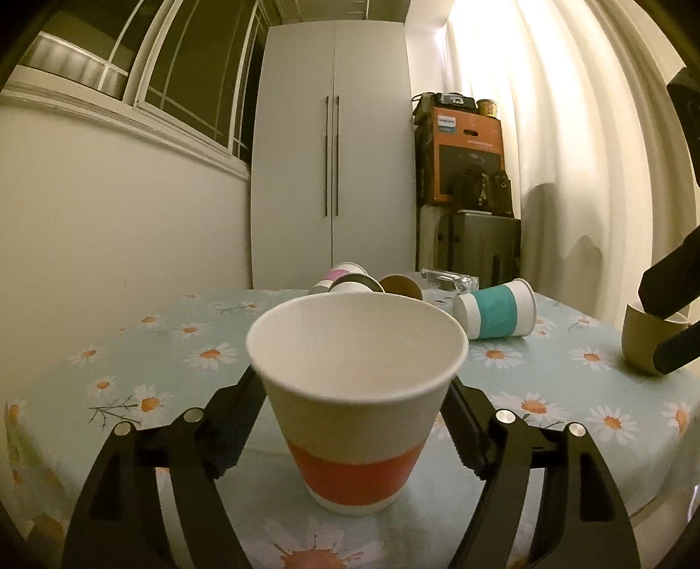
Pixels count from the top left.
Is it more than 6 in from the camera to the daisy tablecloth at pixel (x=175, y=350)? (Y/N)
Y

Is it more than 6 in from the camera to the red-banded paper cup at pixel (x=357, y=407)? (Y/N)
N

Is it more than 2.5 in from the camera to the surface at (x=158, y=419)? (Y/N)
Y

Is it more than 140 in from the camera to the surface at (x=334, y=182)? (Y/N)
N

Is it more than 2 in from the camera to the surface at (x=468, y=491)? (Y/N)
Y

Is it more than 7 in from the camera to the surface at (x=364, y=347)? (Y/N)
N

